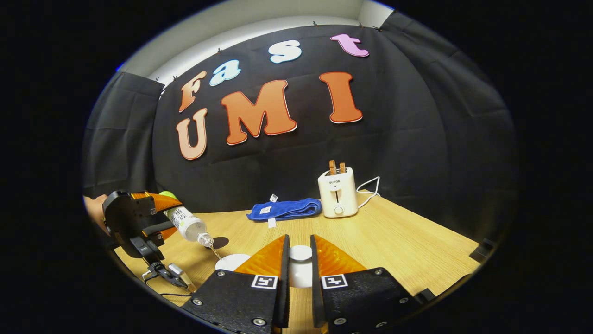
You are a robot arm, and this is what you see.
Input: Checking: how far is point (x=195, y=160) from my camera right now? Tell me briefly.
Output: The distance between the lens and point (x=195, y=160) is 68.2 cm.
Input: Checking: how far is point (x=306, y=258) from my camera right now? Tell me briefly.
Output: The distance between the lens and point (x=306, y=258) is 10.3 cm.
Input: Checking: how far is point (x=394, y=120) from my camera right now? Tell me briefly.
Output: The distance between the lens and point (x=394, y=120) is 51.9 cm.
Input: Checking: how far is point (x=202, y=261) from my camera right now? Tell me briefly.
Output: The distance between the lens and point (x=202, y=261) is 24.6 cm.
